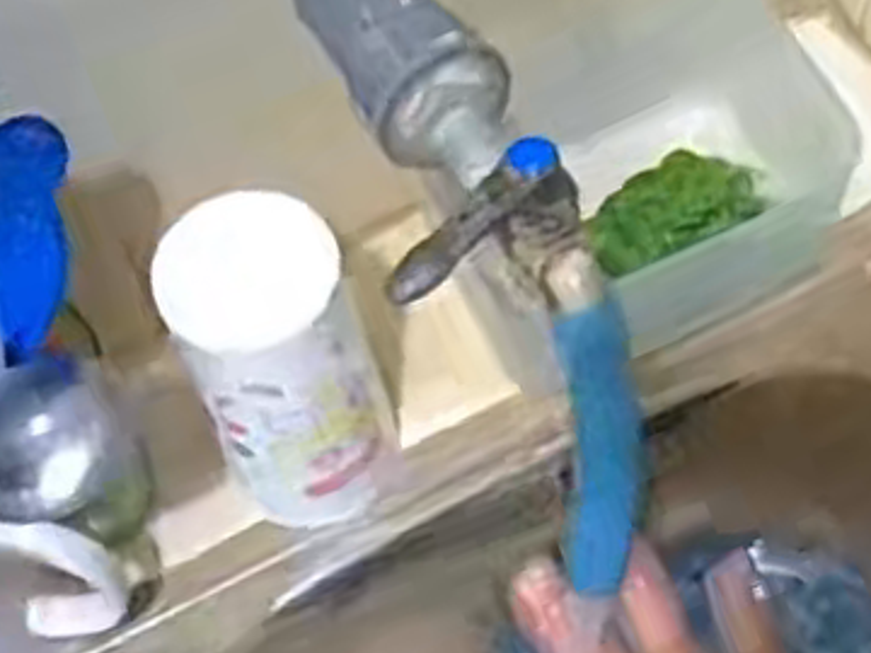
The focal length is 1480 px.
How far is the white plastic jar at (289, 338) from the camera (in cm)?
54.7
